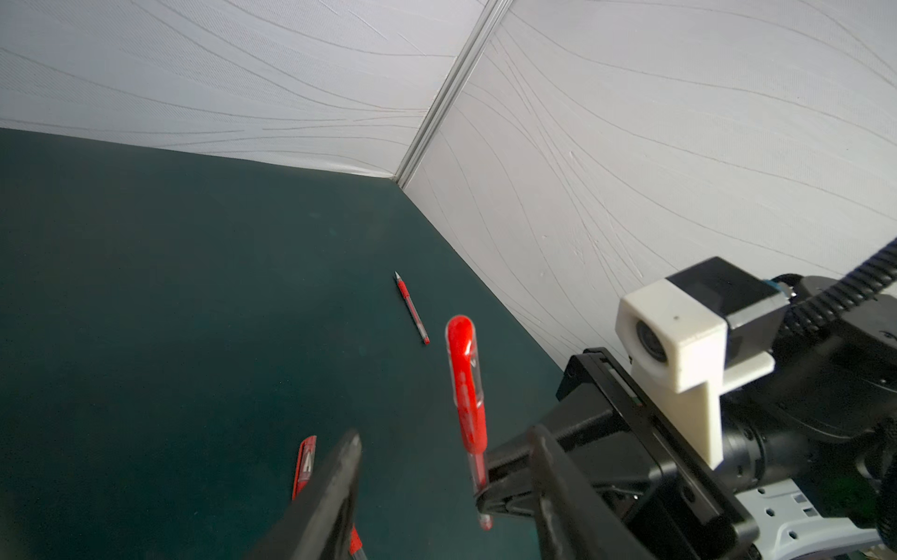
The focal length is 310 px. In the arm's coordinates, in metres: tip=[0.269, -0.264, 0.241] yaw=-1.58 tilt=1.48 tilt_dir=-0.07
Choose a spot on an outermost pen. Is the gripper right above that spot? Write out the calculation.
Outermost pen: pixel (400, 283)
Going straight down, the gripper lands: below the picture
Gap right in the picture ≈ 0.048 m
Gap up in the picture ≈ 0.372 m
Picture right, in the arm's axes = (cos(yaw), sin(yaw)) = (cos(-1.58), sin(-1.58)) = (-0.009, -1.000)
Picture up, in the arm's axes = (-sin(yaw), cos(yaw)) = (1.000, -0.009)
Move = gap right × picture right + gap up × picture up = 0.048 × (-0.009, -1.000) + 0.372 × (1.000, -0.009) = (0.372, -0.051) m
New position = tip + move = (0.269, -0.264) + (0.372, -0.051) = (0.641, -0.315) m
Length of the move = √(0.372² + (-0.051)²) = 0.375 m
Lined up (within 0.02 m)? 0.375 ≥ 0.02, so no
